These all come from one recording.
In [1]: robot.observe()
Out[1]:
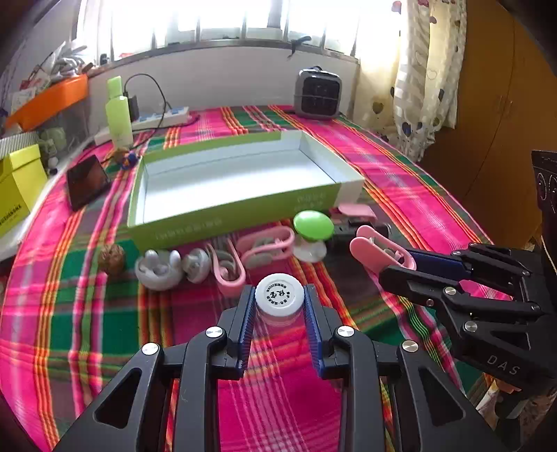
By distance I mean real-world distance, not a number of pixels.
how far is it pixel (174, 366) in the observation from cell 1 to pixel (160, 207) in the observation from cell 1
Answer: In the real scene, pixel (174, 366) in the observation from cell 1 and pixel (160, 207) in the observation from cell 1 are separated by 19.0 centimeters, point to point.
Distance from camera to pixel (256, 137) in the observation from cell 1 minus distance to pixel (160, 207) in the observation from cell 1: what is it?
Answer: Depth-wise, pixel (256, 137) in the observation from cell 1 exceeds pixel (160, 207) in the observation from cell 1 by 7.4 centimeters.
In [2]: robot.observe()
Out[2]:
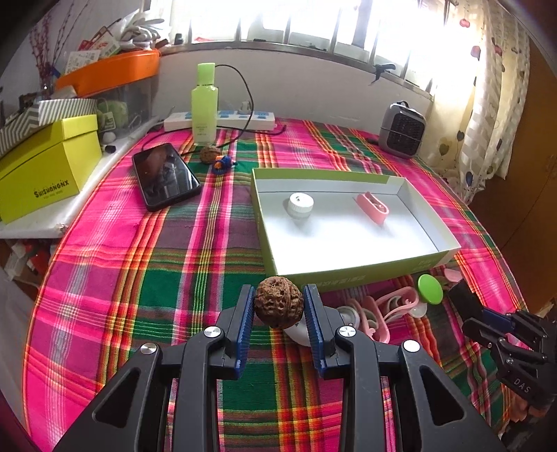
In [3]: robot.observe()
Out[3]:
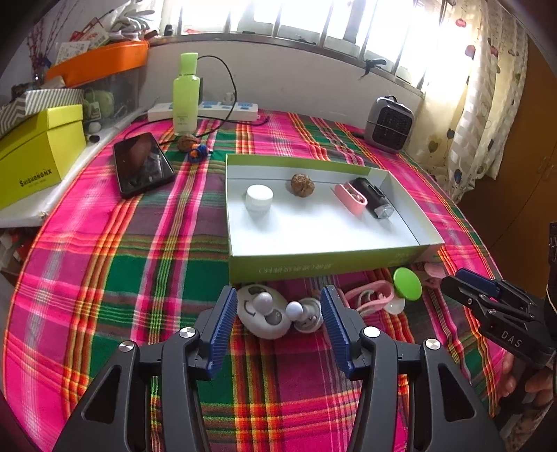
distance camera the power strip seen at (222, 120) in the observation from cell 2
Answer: The depth of the power strip seen at (222, 120) in the observation from cell 2 is 39.9 centimeters.
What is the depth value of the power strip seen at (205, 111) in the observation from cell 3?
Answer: From the lens, the power strip seen at (205, 111) in the observation from cell 3 is about 38.1 centimeters away.
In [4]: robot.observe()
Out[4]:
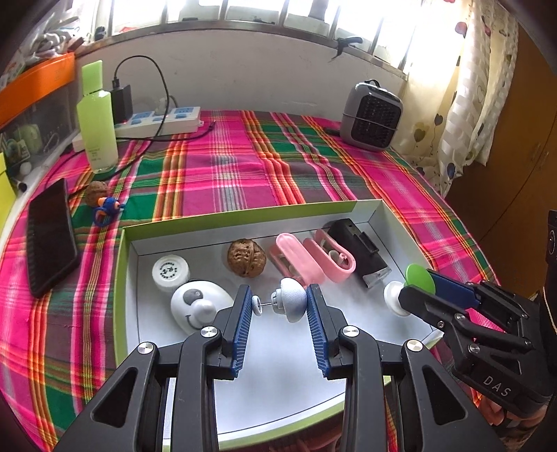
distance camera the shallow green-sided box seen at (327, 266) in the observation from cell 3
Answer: From the lens, the shallow green-sided box seen at (327, 266) in the observation from cell 3 is about 16.8 centimeters away.
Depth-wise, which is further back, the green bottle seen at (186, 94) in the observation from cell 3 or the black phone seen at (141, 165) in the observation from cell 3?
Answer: Of the green bottle seen at (186, 94) in the observation from cell 3 and the black phone seen at (141, 165) in the observation from cell 3, the camera is farther from the green bottle.
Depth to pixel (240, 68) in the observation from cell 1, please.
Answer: The camera sees pixel (240, 68) in the observation from cell 1 at a depth of 50.6 centimeters.
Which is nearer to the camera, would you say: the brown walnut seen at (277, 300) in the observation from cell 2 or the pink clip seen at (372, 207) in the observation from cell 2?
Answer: When the brown walnut seen at (277, 300) in the observation from cell 2 and the pink clip seen at (372, 207) in the observation from cell 2 are compared by distance to the camera, the closer is the brown walnut.
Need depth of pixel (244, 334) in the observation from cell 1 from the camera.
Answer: Pixel (244, 334) in the observation from cell 1 is at a depth of 8.0 centimeters.
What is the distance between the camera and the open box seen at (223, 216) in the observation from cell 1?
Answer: The depth at the open box seen at (223, 216) in the observation from cell 1 is 17.7 centimeters.
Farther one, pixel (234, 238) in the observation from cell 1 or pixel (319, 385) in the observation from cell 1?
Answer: Depth comparison of pixel (234, 238) in the observation from cell 1 and pixel (319, 385) in the observation from cell 1: the farther is pixel (234, 238) in the observation from cell 1.
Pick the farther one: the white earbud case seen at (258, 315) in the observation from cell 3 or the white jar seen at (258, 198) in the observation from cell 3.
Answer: Measured from the camera, the farther of the white earbud case seen at (258, 315) in the observation from cell 3 and the white jar seen at (258, 198) in the observation from cell 3 is the white jar.
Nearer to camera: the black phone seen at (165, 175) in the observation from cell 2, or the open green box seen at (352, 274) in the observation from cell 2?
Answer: In the depth comparison of the black phone seen at (165, 175) in the observation from cell 2 and the open green box seen at (352, 274) in the observation from cell 2, the closer one is the open green box.
